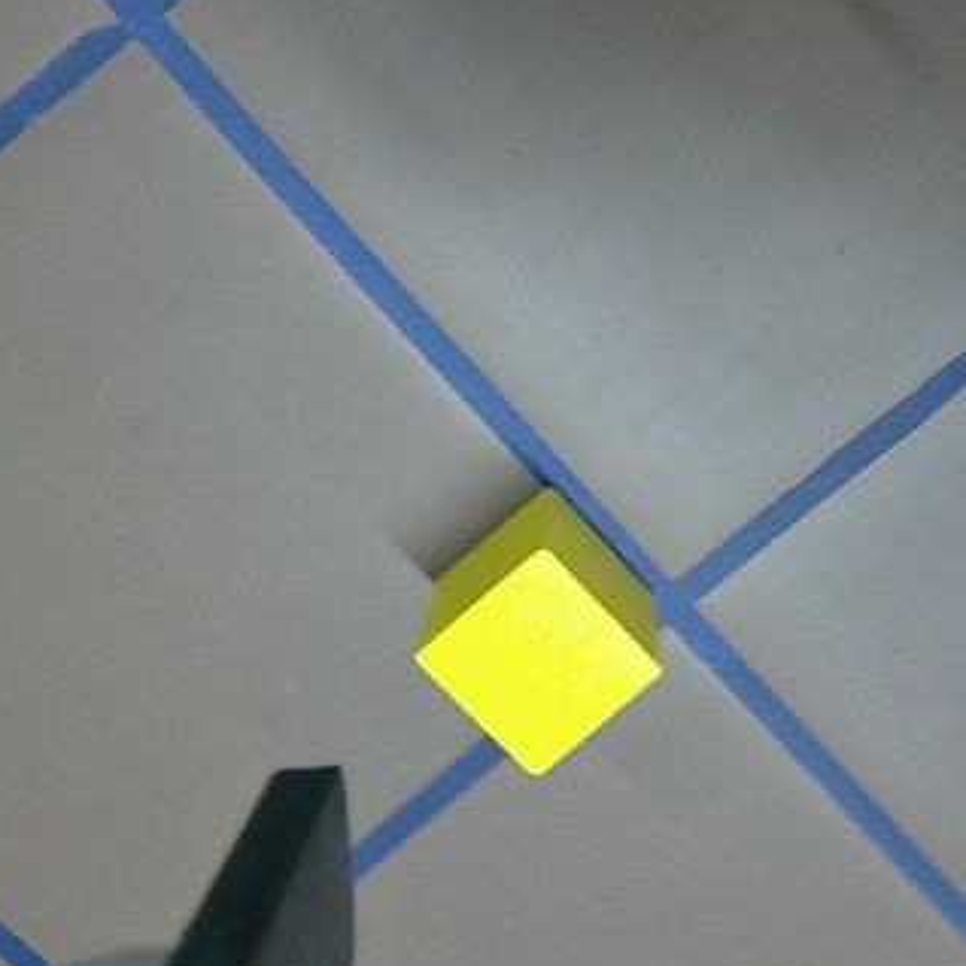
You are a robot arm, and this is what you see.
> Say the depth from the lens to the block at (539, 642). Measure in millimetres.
Somewhere near 390 mm.
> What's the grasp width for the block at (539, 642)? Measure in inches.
Maybe 2.6 in.
